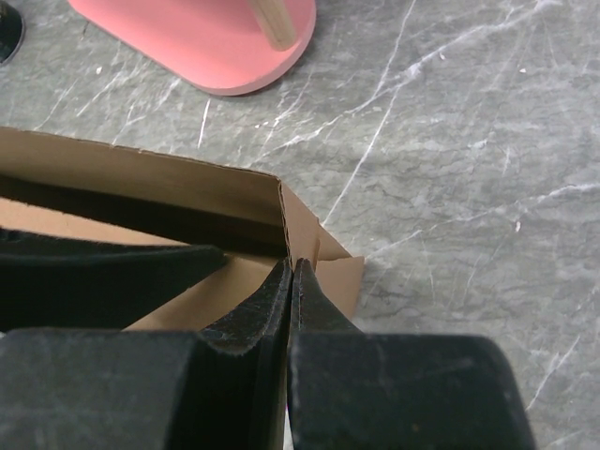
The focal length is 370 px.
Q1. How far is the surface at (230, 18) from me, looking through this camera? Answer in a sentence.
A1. The surface at (230, 18) appears at a camera distance of 16.4in.

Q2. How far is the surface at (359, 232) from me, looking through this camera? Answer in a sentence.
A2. The surface at (359, 232) appears at a camera distance of 14.1in.

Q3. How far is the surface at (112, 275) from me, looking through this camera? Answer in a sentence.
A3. The surface at (112, 275) appears at a camera distance of 5.4in.

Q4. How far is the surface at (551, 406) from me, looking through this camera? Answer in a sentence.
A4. The surface at (551, 406) appears at a camera distance of 11.5in.

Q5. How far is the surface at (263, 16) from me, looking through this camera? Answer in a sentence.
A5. The surface at (263, 16) appears at a camera distance of 13.5in.

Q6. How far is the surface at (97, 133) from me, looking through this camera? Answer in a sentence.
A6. The surface at (97, 133) appears at a camera distance of 18.5in.

